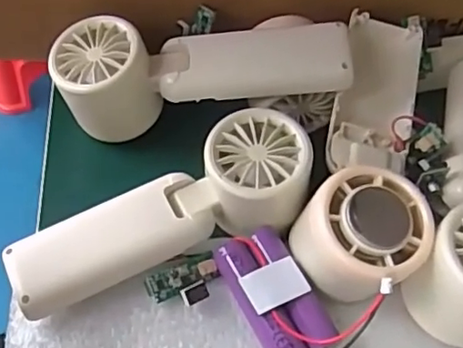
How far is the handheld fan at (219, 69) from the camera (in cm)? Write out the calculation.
Opposite edges: (51, 78), (353, 78)
Real size ≈ 17.2 cm
Size in pixels = 353 - 51 = 302 px
Focal length ≈ 590 px
Depth = focal length · real size / size in pixels = 590 · 17.2 / 302 = 33.6 cm
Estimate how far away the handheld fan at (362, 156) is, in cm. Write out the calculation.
Opposite edges: (419, 25), (342, 302)
Real size ≈ 15.3 cm
Size in pixels = √((419 - 342)² + (302 - 25)²) = 288 px
Depth = focal length · real size / size in pixels = 590 · 15.3 / 288 = 31.3 cm
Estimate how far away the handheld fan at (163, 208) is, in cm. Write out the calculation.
Opposite edges: (2, 261), (314, 150)
Real size ≈ 17.4 cm
Size in pixels = √((314 - 2)² + (261 - 150)²) = 331 px
Depth = focal length · real size / size in pixels = 590 · 17.4 / 331 = 31.0 cm
